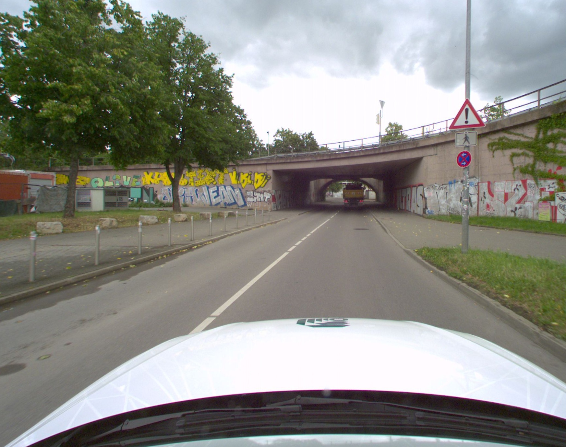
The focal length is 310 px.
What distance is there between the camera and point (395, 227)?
15047mm

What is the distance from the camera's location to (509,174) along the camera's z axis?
52.1ft

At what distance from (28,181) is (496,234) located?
25.5 m

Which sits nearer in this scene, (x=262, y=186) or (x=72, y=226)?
(x=72, y=226)

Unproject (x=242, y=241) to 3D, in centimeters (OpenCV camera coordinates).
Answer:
(-147, 67, 1237)

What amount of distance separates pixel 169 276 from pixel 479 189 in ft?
60.0

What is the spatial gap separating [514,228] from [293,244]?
955cm

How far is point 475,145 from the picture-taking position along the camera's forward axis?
17.8m

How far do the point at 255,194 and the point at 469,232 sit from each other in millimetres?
26066

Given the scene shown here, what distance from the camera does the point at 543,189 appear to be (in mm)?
14071

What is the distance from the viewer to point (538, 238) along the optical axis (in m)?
9.80

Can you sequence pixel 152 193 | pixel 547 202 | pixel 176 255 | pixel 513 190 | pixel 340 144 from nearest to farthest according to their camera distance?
pixel 176 255 < pixel 547 202 < pixel 513 190 < pixel 340 144 < pixel 152 193

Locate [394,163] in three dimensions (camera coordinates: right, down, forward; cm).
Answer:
(1025, -541, 2735)

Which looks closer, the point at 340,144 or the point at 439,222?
the point at 439,222

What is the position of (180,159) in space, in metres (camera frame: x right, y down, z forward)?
(-7.17, -4.57, 23.15)

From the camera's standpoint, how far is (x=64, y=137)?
42.8 ft

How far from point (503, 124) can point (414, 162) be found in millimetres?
9925

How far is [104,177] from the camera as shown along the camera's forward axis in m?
41.4

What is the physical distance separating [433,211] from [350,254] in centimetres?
1553

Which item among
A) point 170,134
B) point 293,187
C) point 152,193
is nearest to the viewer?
point 170,134

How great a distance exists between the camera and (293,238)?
1277 centimetres

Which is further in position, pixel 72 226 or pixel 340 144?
pixel 340 144

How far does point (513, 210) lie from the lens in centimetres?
1577
